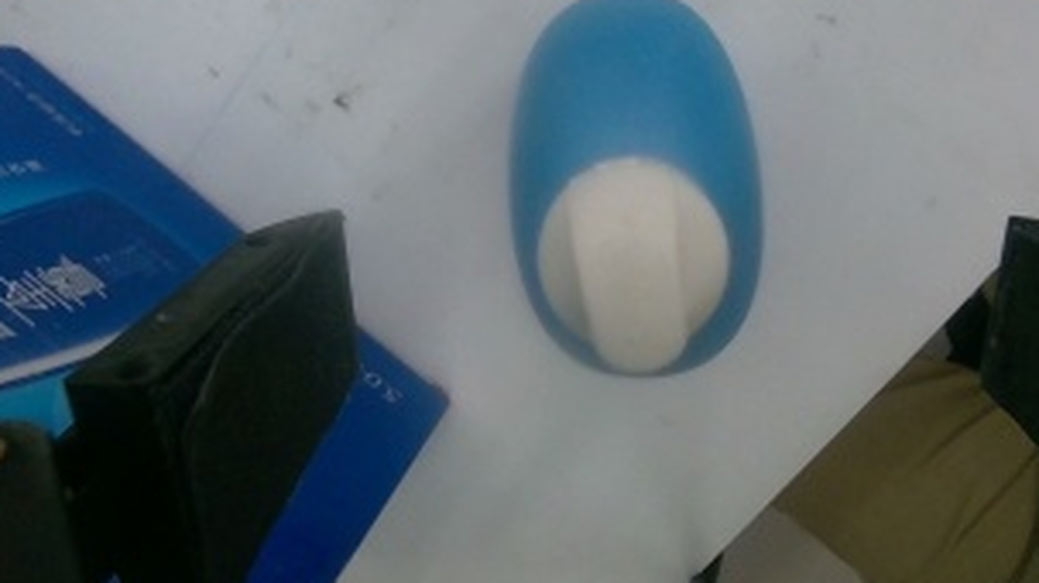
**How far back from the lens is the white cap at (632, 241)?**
Approx. 12.0 centimetres

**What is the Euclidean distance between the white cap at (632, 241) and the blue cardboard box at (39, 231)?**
Approx. 22.6 centimetres

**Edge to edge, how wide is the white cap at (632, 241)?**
Approx. 3.2 centimetres

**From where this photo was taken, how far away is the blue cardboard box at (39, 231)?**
Approx. 24.3 centimetres

